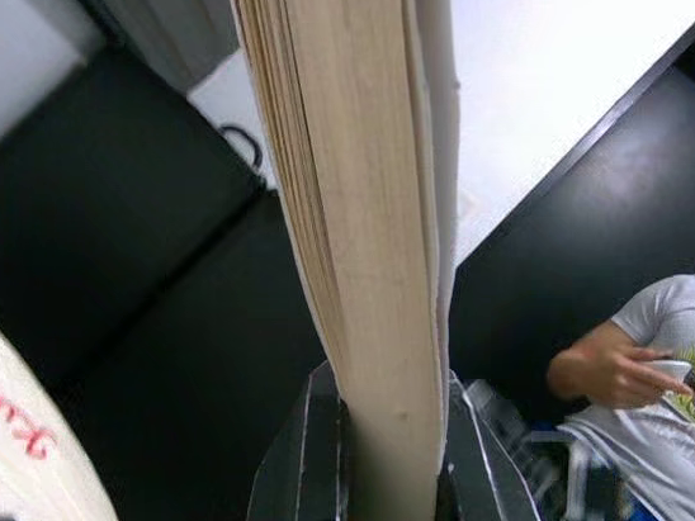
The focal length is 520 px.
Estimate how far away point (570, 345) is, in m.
1.016
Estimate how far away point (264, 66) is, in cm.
6.9
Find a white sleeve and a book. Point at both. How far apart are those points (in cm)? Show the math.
White sleeve: pixel (639, 318), depth: about 89.7 cm
Book: pixel (349, 52), depth: about 6.2 cm
Offset across the image: about 54.7 cm
Depth offset = 89.7 - 6.2 = 83.5 cm
Distance = sqrt(offset across the image^2 + depth offset^2) = sqrt(54.7^2 + 83.5^2) = 99.8 cm
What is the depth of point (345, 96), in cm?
6.4
